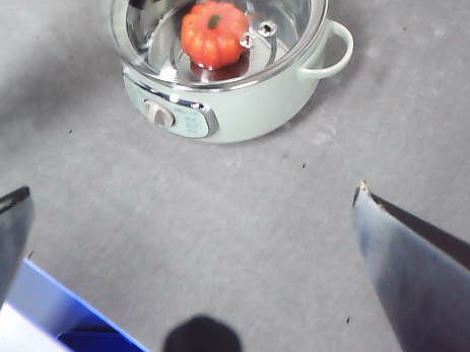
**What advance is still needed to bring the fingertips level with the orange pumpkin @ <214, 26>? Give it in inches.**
15.4 inches.

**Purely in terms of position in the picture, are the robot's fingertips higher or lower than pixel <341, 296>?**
Higher.

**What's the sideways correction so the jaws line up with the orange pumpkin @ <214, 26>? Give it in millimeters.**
23 millimeters right.

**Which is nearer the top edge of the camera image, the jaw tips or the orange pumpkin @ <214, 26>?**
The orange pumpkin @ <214, 26>.

